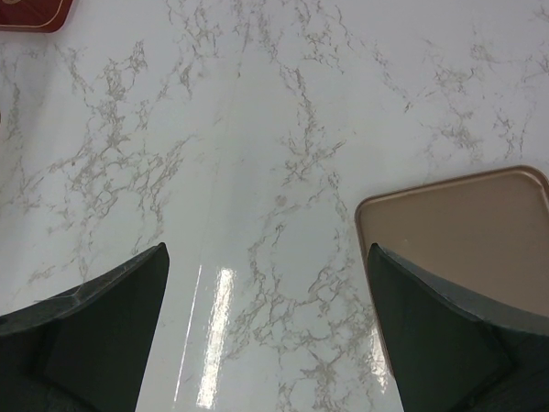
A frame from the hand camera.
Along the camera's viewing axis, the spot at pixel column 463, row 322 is 7.7 cm out.
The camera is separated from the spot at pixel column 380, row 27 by 42.5 cm.
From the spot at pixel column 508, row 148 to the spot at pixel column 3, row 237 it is 60.6 cm.
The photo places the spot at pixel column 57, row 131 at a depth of 47.8 cm.
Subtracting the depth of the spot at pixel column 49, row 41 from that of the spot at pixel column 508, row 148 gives -15.4 cm.
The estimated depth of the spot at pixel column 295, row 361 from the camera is 35.5 cm.
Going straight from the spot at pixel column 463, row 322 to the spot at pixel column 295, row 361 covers 30.8 cm.
